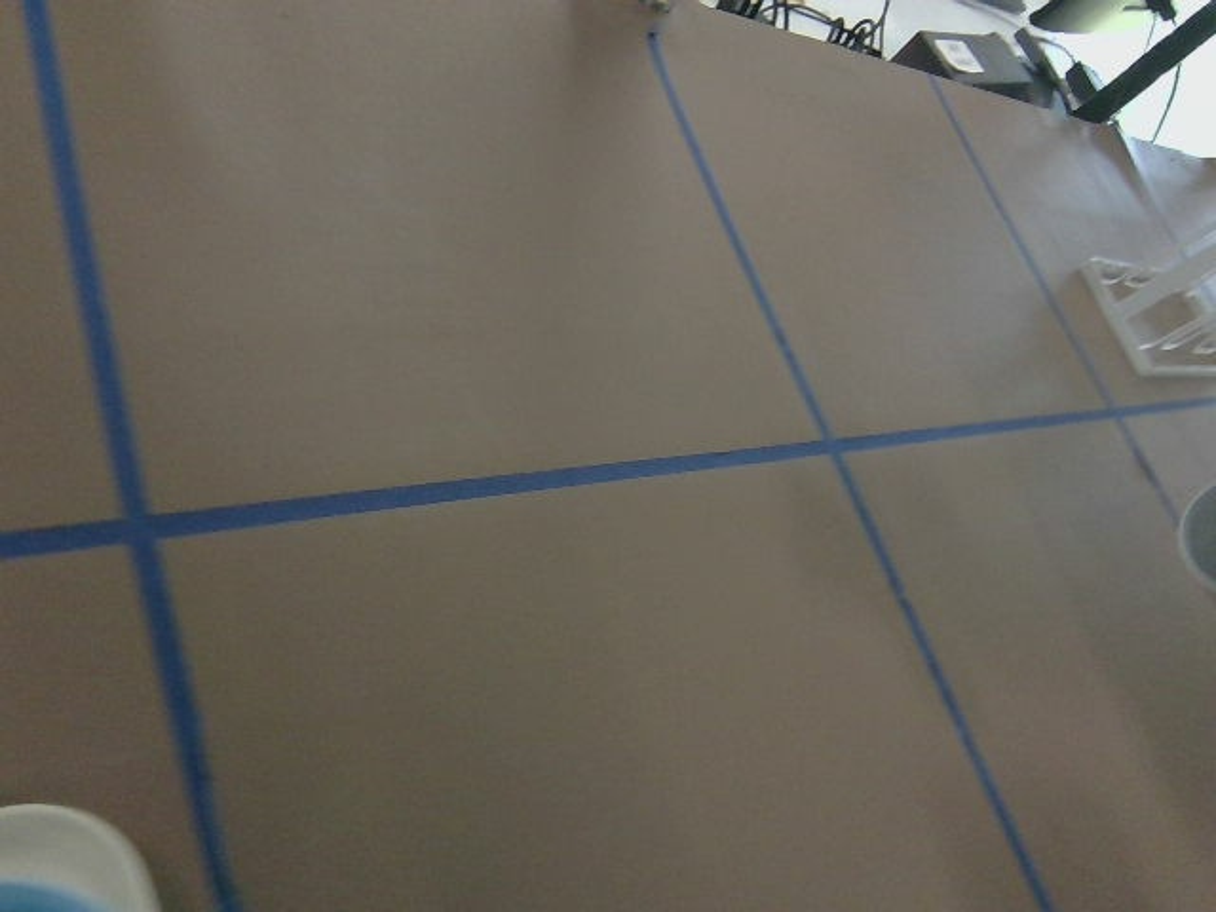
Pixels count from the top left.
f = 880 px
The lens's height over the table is 36.7 cm.
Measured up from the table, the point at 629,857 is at 0.0 cm.
